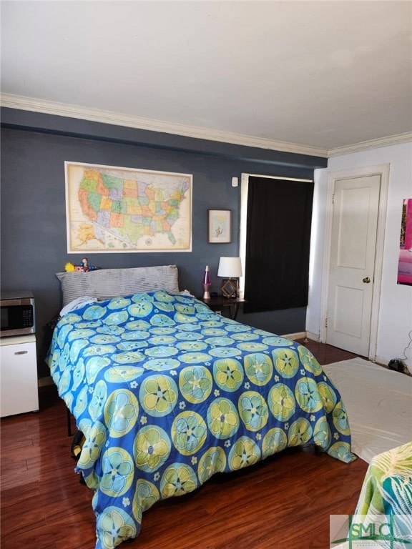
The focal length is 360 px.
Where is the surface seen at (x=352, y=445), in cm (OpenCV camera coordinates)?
(104, 121, 258)

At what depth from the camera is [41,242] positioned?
11.2 feet

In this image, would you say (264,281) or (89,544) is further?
(264,281)

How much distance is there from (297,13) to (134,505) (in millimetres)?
2508

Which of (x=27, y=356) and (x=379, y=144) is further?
(x=379, y=144)

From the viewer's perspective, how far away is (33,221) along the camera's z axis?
335 cm

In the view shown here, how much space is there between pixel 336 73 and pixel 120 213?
2282 millimetres

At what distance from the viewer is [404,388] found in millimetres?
3508

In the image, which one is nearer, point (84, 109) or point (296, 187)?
point (84, 109)

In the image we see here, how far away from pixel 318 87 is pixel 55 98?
6.84 ft

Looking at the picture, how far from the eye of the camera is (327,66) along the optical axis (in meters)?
2.35

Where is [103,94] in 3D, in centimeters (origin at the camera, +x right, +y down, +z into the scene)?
(-81, -142, 288)

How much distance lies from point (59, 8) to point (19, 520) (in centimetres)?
258

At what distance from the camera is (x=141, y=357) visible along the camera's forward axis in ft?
7.26

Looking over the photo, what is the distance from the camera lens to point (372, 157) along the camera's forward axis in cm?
423

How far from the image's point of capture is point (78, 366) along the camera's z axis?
2318 millimetres

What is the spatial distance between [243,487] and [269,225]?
319cm

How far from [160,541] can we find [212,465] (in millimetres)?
429

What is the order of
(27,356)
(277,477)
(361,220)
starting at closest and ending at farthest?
(277,477)
(27,356)
(361,220)

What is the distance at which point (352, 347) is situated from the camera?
457 cm

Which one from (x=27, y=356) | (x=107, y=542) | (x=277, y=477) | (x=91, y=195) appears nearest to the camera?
(x=107, y=542)

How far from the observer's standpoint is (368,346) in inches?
172

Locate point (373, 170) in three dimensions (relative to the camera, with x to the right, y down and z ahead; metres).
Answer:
(1.94, -1.21, 4.23)
